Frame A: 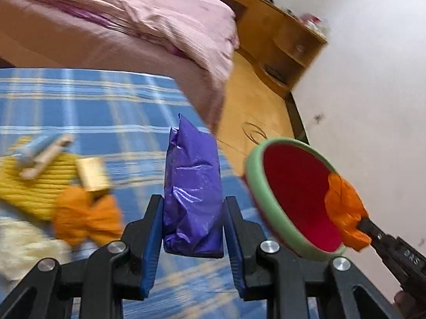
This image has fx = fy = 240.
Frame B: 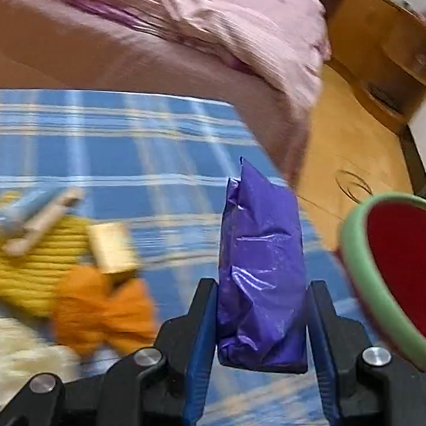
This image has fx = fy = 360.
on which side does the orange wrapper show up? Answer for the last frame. Left.
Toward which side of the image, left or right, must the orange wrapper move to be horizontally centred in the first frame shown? Right.
